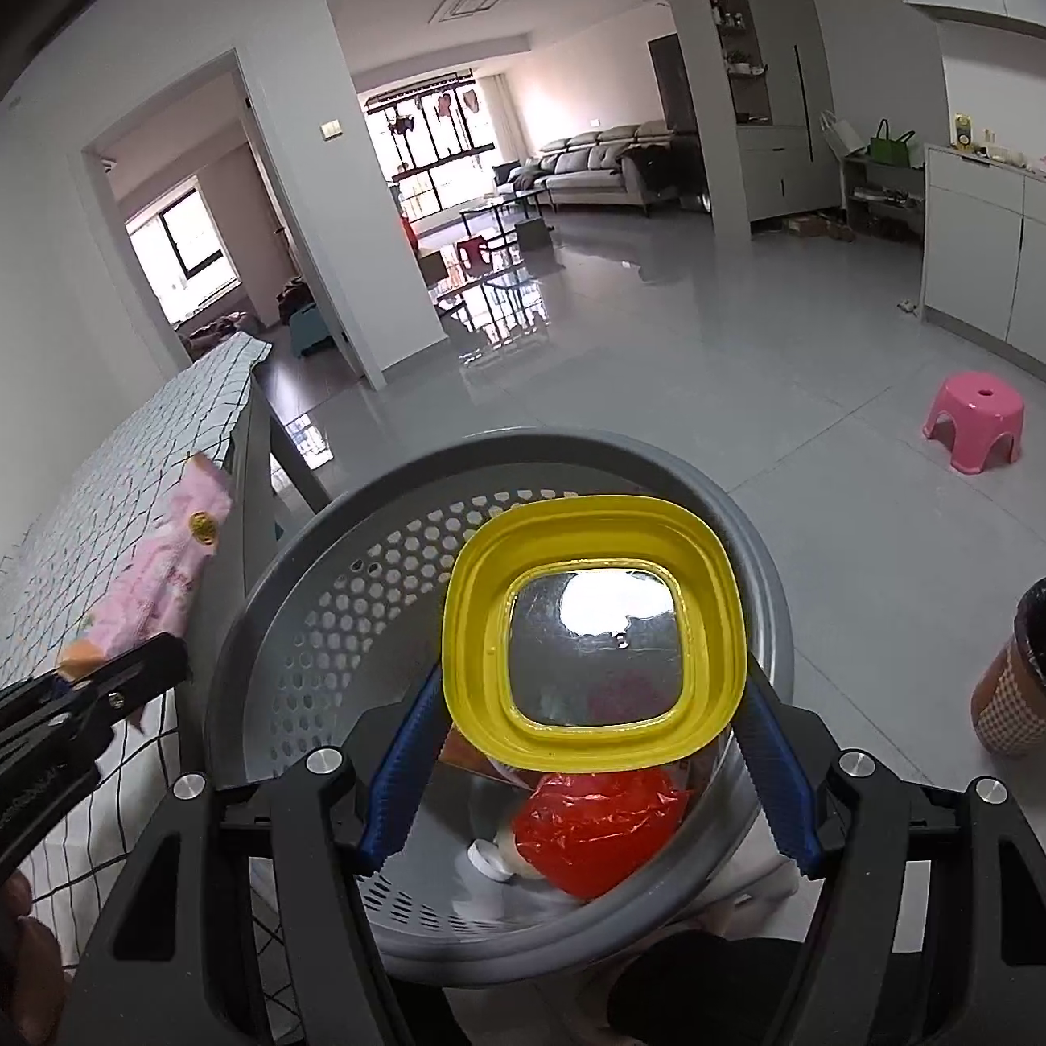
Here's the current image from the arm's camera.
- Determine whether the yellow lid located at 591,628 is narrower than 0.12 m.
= yep
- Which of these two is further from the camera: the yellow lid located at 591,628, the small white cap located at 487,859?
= small white cap
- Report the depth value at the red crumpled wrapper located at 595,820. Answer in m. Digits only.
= 0.211
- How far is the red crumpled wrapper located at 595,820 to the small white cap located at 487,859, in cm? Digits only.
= 17.9
